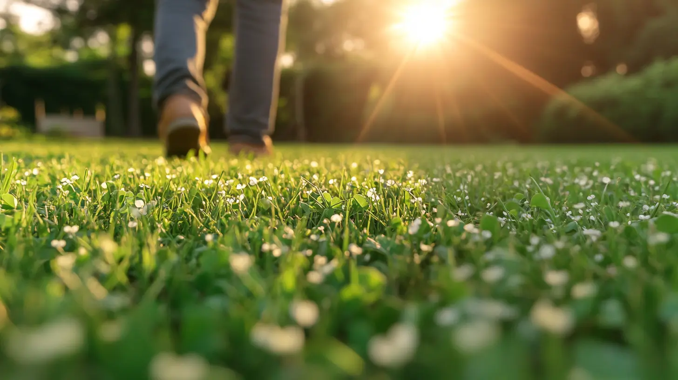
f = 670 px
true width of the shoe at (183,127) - 12 centimetres.
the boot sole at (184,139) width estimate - 10 centimetres.
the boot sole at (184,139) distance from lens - 159 centimetres.
